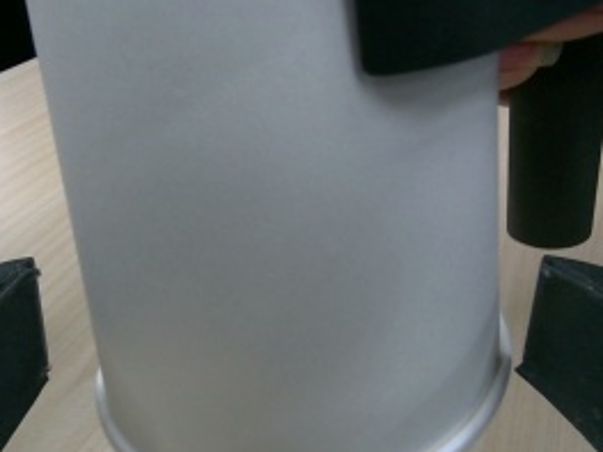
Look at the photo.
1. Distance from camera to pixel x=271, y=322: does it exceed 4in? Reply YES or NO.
NO.
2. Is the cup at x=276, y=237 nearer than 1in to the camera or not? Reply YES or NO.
NO.
